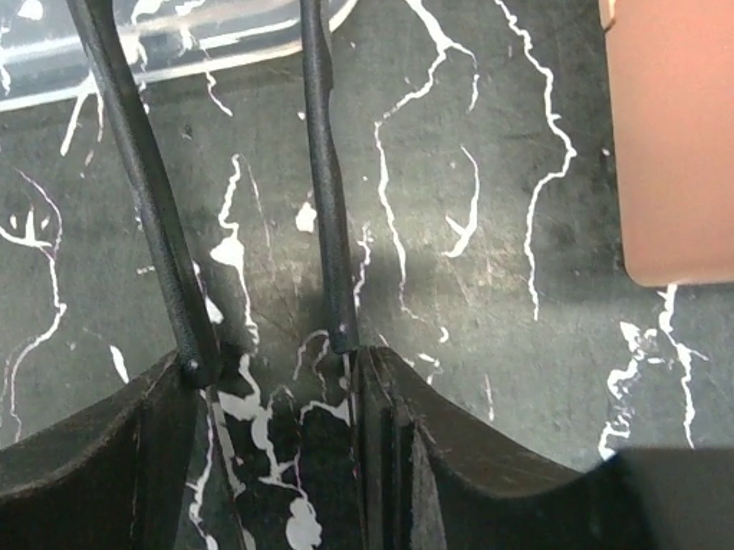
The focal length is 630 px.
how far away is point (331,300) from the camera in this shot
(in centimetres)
around 15.3 cm
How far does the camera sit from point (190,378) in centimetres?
around 14.1 cm
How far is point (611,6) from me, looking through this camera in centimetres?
around 15.7 cm
